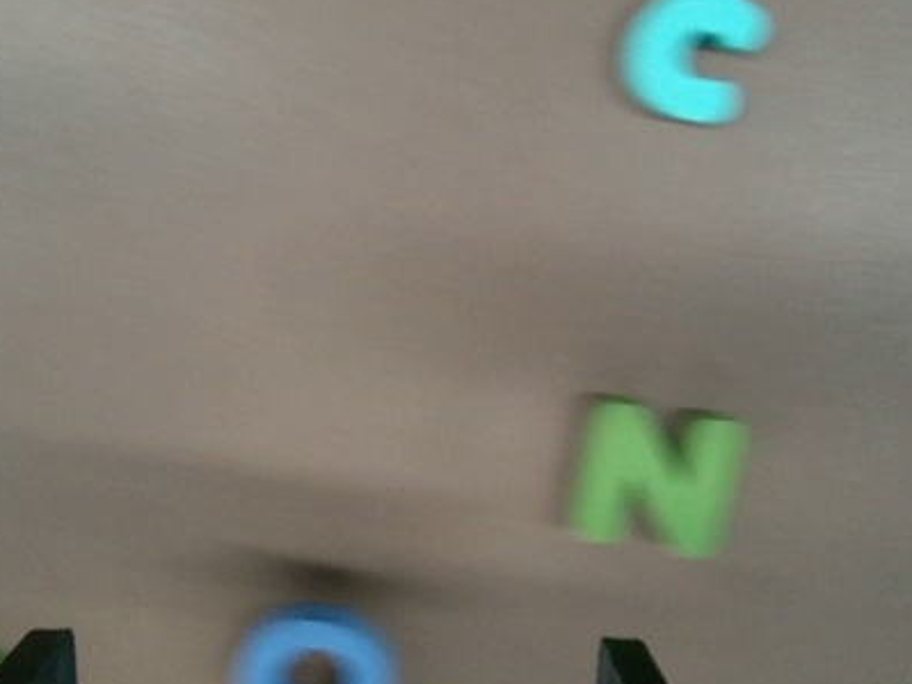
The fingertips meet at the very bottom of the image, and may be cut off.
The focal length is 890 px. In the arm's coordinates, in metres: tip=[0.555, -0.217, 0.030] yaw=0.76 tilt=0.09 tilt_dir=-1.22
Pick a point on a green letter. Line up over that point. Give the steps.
Green letter: at (632, 470)
Going straight down, the gripper lands at: (354, 589)
Error right in the image ≈ 0.060 m
Error up in the image ≈ 0.031 m
Image right, in the arm's axes = (cos(yaw), sin(yaw)) = (cos(0.76), sin(0.76)) = (0.725, 0.689)
Image up, in the arm's axes = (-sin(yaw), cos(yaw)) = (-0.689, 0.725)
Move = error right × image right + error up × image up = 0.060 × (0.725, 0.689) + 0.031 × (-0.689, 0.725) = (0.022, 0.064) m
New position = tip + move = (0.555, -0.217) + (0.022, 0.064) = (0.577, -0.153) m
Distance to move = √(0.022² + 0.064²) = 0.068 m
Lined up already (within 0.02 m)? 0.068 ≥ 0.02, so no
